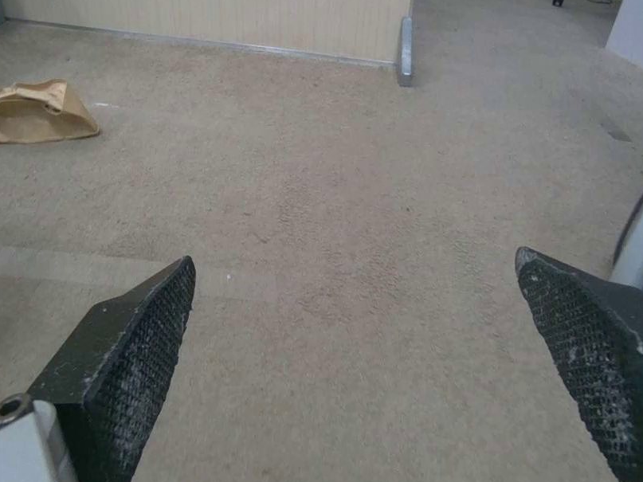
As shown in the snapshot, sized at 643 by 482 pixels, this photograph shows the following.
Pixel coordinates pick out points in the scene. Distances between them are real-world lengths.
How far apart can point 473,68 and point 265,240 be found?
0.995 metres

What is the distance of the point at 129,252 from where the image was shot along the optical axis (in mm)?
580

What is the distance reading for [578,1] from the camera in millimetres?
2306

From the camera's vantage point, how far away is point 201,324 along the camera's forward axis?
1.637 ft

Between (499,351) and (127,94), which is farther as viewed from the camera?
(127,94)

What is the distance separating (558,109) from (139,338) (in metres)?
1.295

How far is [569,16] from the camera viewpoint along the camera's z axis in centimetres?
200.2

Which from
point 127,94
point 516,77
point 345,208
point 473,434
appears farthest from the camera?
point 516,77

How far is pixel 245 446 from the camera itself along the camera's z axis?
15.63 inches

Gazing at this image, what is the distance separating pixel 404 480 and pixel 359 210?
0.385 m

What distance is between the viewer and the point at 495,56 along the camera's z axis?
55.15 inches

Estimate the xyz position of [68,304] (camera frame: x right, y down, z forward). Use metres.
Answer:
(-0.331, 0.063, 0.503)

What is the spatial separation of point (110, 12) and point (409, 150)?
1002 mm

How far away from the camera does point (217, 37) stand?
124.3 centimetres

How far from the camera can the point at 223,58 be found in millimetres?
1156

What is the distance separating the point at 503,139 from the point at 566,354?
95.2cm

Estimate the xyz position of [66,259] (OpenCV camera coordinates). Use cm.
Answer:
(-37.1, 2.0, 56.2)

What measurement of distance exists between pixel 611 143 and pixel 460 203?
0.553 meters

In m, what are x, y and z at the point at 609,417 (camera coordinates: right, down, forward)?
(0.066, 0.030, 0.087)

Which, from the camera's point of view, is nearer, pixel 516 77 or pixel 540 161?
pixel 540 161

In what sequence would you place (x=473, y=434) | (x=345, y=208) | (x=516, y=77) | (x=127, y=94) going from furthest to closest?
(x=516, y=77), (x=127, y=94), (x=345, y=208), (x=473, y=434)

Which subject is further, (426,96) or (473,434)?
(426,96)

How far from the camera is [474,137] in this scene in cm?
94.2
